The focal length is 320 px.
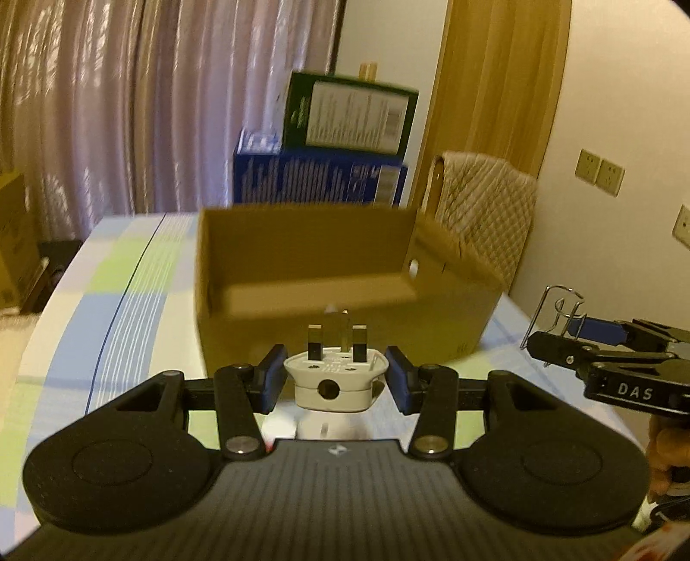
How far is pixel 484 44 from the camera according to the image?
0.599 metres

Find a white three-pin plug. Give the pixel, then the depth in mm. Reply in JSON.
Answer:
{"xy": [332, 384], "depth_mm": 131}

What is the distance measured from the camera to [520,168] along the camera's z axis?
0.858 m

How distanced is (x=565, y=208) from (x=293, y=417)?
3.260ft

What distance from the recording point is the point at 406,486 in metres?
0.049

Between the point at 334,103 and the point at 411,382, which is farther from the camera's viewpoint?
the point at 334,103

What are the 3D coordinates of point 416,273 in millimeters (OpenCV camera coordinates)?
(132, -1, 521)

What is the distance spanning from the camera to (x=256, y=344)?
0.845 feet

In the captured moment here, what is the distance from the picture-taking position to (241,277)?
0.460 m

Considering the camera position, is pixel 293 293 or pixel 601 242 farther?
pixel 601 242

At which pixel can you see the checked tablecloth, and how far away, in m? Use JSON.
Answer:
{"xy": [130, 294], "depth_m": 0.409}

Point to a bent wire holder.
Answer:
(556, 317)

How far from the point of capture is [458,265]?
0.418 m

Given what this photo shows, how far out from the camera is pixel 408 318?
30.5 cm

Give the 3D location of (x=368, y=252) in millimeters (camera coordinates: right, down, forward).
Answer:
(50, -35, 516)

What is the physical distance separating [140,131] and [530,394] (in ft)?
4.840

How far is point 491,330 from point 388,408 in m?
0.242

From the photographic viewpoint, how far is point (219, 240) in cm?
41.4

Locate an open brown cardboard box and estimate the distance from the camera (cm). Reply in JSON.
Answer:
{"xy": [302, 259], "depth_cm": 48.0}

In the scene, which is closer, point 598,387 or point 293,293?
point 598,387

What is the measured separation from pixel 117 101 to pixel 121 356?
1.296 m
